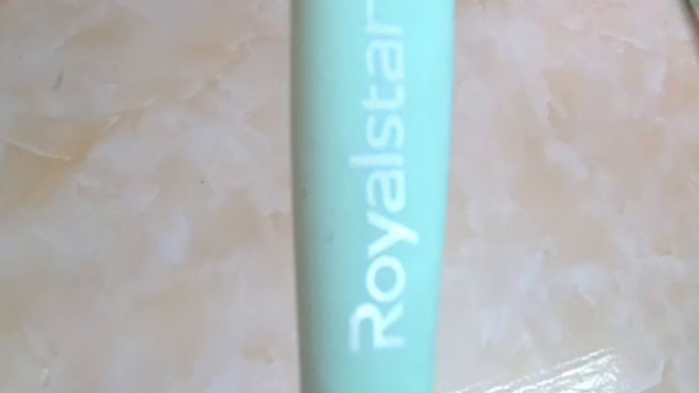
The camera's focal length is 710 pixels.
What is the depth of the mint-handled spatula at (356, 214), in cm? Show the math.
Physical size: about 1.6 cm
Edge pixels: (294, 214), (445, 214)
Size in the image = 445 - 294 = 151 px
Depth = focal length * physical size / size in the image = 710 * 1.6 / 151 = 7.5 cm
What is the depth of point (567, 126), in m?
0.372
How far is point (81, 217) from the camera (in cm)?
28.4
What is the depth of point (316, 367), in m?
0.074
